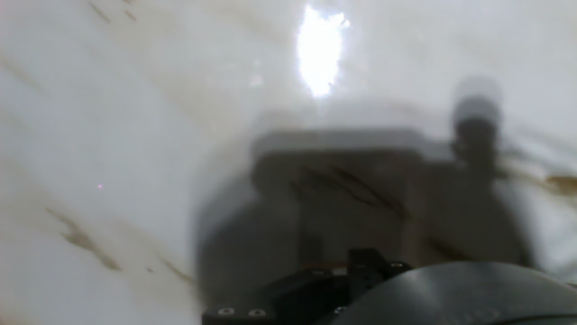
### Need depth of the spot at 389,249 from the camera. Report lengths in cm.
I'd say 24.2 centimeters.

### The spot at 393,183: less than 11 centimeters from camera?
No

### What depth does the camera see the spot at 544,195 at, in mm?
Close to 235 millimeters.

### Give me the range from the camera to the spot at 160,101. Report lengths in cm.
The spot at 160,101 sits about 23.1 centimeters away.

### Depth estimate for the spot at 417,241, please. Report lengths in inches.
Maybe 9.5 inches.

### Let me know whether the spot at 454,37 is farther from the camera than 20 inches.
No

